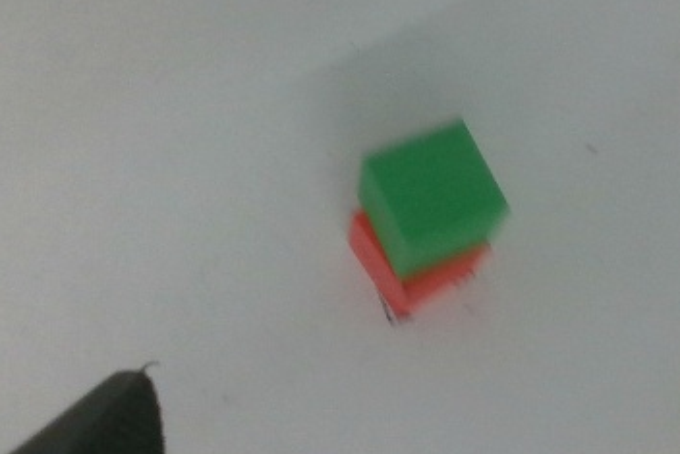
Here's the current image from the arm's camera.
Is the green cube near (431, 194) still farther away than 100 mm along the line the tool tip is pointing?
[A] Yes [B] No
A

